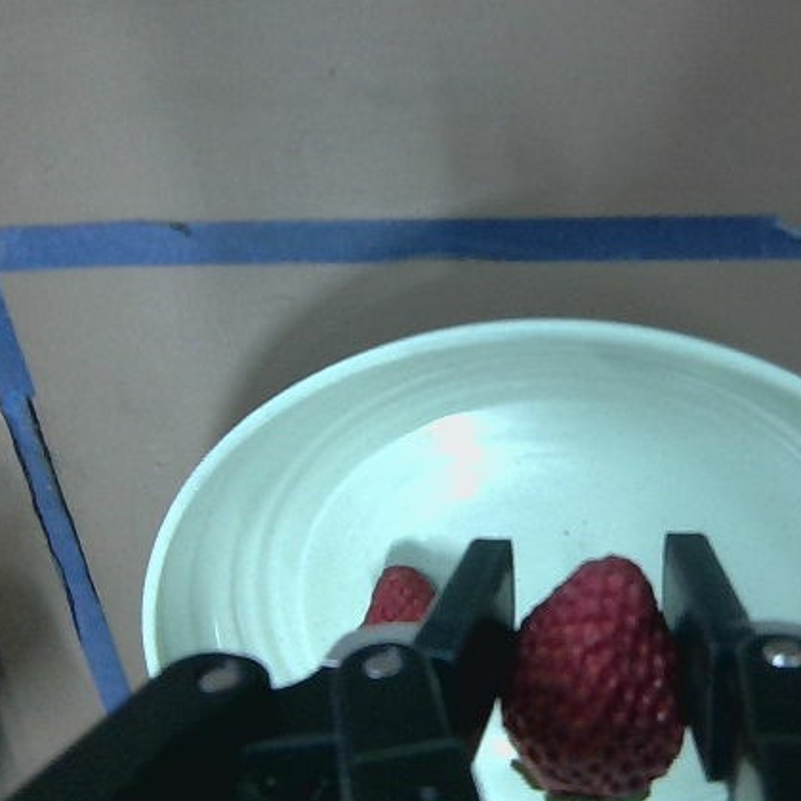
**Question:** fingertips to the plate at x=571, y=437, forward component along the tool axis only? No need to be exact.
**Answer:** about 4 cm

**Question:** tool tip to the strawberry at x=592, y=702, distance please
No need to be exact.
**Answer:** about 4 cm

